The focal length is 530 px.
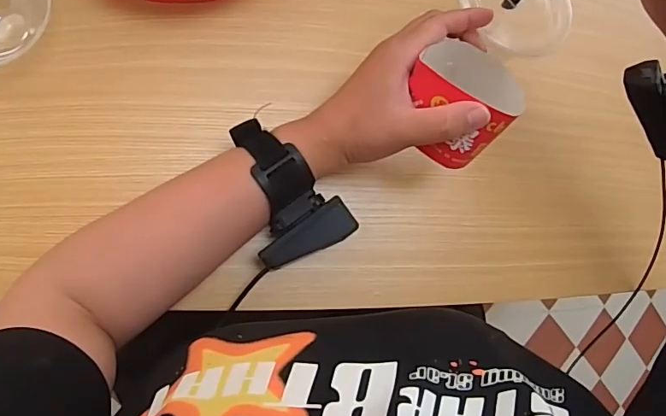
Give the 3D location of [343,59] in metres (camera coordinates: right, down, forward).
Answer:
(0.011, -0.124, 0.429)

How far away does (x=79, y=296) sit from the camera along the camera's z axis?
29.5cm

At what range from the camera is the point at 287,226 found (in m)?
0.367

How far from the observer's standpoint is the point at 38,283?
0.961ft

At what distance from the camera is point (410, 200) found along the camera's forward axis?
42.4 cm

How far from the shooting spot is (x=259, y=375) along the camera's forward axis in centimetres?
25.2

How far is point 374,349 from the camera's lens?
28.4 centimetres

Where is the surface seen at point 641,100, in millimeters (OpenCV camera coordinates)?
(221, -76, 323)

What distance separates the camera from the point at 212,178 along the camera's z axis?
0.332m

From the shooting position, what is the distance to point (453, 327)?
0.311 metres

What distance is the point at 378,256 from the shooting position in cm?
40.8

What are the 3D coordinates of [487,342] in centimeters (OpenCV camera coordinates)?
(9.4, 7.9, 30.1)

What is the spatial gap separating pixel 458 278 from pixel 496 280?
45 millimetres
